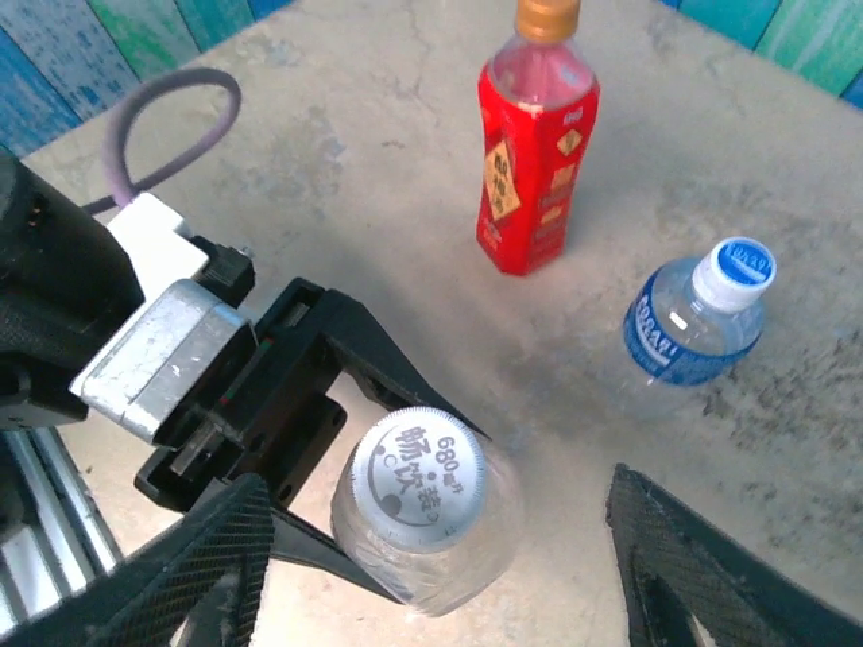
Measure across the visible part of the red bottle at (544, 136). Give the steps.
Actual size ~ 6.3 cm
Edges: (485, 136), (588, 137)
Size in pixels = sqrt((588 - 485)**2 + (137 - 136)**2) = 103 px
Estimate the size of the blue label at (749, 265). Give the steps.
Actual size ~ 2.4 cm
Edges: (727, 243), (765, 281)
Size in pixels = sqrt((765 - 727)**2 + (281 - 243)**2) = 54 px
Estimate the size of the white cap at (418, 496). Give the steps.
Actual size ~ 3.0 cm
Edges: (418, 407), (418, 551)
Size in pixels = 551 - 407 = 144 px
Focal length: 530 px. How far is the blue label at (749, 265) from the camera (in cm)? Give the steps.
Distance from the camera = focal length * actual size / size in pixels = 530 * 2.4 / 54 = 23.6 cm
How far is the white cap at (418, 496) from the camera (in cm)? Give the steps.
Distance from the camera = focal length * actual size / size in pixels = 530 * 3.0 / 144 = 11.0 cm
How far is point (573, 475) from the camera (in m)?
0.36
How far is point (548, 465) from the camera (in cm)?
36.6
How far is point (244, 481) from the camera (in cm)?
8.7
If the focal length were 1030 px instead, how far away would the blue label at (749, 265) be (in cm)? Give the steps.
Distance from the camera = focal length * actual size / size in pixels = 1030 * 2.4 / 54 = 45.8 cm
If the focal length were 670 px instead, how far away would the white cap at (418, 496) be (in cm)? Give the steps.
Distance from the camera = focal length * actual size / size in pixels = 670 * 3.0 / 144 = 14.0 cm
